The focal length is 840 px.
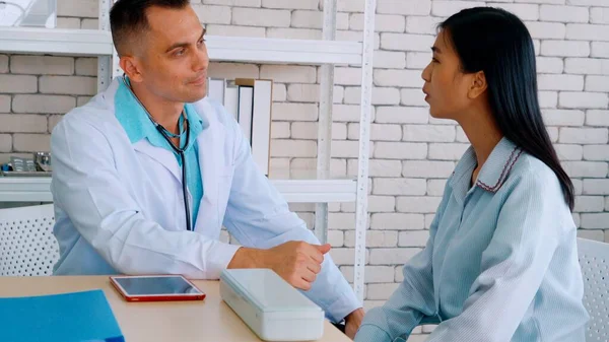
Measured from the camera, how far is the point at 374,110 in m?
3.33

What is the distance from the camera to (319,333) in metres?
1.20

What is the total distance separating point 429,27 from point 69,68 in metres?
1.40

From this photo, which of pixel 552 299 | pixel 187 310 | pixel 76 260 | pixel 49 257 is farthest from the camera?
pixel 49 257

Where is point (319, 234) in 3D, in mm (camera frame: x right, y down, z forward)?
(56, 243, 3188)

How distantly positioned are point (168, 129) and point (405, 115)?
1418mm

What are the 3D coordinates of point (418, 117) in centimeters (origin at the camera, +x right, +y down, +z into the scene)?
(46, -22, 338)

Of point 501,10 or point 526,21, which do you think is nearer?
point 501,10

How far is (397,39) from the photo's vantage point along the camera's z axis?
332cm

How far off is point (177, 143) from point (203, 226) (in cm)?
23

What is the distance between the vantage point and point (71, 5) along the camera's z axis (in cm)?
299

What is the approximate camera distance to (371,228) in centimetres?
340

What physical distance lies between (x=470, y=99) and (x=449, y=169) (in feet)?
5.48

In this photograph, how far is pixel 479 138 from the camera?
5.90 feet

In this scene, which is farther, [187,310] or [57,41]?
[57,41]

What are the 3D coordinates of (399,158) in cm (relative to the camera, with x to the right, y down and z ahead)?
(38, -5, 338)

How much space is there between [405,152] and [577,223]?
0.83m

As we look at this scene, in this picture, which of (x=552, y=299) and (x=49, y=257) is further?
(x=49, y=257)

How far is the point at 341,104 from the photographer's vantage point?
3.28 meters

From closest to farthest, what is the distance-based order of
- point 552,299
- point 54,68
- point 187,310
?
point 187,310 → point 552,299 → point 54,68

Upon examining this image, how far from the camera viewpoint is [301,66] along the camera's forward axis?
127 inches

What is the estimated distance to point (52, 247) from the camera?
234 centimetres

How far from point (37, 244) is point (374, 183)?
1474 mm
